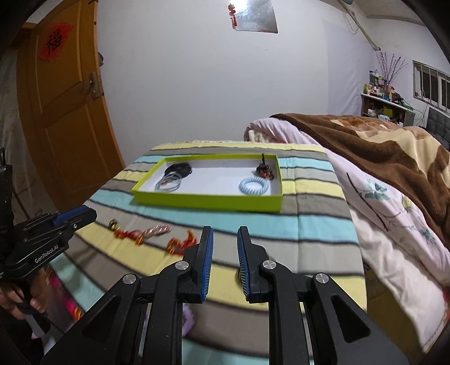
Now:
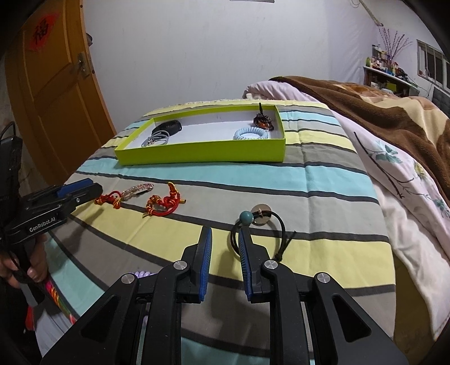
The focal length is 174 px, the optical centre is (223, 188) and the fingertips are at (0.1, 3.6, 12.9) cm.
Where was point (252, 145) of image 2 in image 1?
[254, 199]
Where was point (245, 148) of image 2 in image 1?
[248, 201]
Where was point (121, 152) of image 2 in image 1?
[138, 193]
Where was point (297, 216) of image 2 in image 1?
[288, 259]
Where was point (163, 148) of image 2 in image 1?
[177, 196]
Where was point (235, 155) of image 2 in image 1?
[240, 206]
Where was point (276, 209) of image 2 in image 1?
[272, 253]
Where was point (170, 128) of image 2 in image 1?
[181, 171]
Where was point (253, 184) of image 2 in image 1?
[255, 232]
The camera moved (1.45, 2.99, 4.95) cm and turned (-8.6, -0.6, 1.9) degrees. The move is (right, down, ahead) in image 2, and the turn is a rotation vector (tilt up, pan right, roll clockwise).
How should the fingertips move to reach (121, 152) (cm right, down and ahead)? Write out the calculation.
Same point in image 1: (138, 193)
Lens distortion: too large to triangulate
Estimated depth ≈ 25.4 cm
Right of the camera ≈ -17.5 cm
Down from the camera ≈ -6.1 cm
From the fingertips = (right, down, depth) - fingertips = (-17.5, -6.1, 25.4) - (0.1, 3.6, 12.9) = (-17.6, -9.7, 12.5) cm
Between the fingers? no
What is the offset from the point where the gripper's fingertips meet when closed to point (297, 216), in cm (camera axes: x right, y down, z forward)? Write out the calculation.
Same point in image 1: (288, 259)
Lens distortion: too large to triangulate
Estimated depth ≈ 15.4 cm
Right of the camera ≈ 7.1 cm
Down from the camera ≈ 2.7 cm
From the fingertips = (right, down, depth) - fingertips = (7.1, 2.7, 15.4) - (0.1, 3.6, 12.9) = (7.0, -0.9, 2.5) cm
Between the fingers? no
